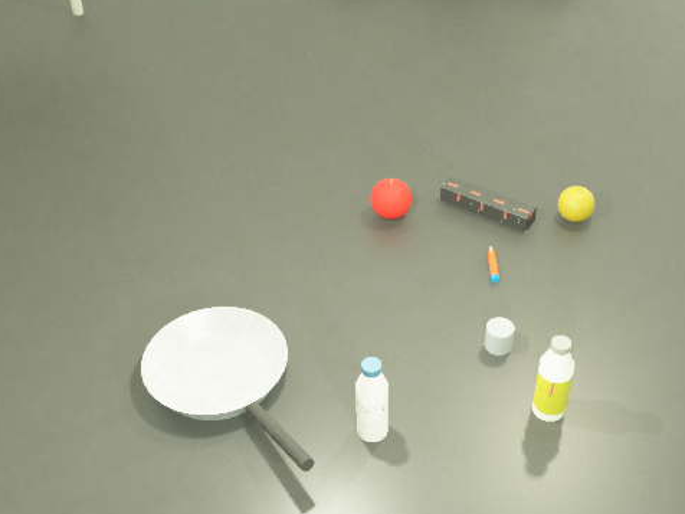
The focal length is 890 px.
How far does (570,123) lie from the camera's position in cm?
207.0

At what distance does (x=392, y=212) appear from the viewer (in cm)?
178.2

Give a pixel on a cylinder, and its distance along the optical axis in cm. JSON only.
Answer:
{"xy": [500, 336], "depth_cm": 150.3}

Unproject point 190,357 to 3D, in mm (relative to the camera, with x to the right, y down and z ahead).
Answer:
(-260, 174, 1550)

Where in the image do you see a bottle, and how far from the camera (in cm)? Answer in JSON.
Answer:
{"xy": [554, 380], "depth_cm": 135.8}

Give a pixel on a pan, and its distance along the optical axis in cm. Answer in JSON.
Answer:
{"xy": [220, 369], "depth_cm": 152.8}

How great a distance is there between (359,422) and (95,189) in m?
0.86

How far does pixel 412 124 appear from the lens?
6.833 feet

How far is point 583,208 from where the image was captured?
69.06 inches

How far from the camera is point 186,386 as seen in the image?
1.50 m

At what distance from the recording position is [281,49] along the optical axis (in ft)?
7.75

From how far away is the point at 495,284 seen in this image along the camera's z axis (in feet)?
5.47

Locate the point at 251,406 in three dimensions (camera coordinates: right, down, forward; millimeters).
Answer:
(-143, 236, 1412)

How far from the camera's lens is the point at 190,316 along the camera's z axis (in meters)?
1.57
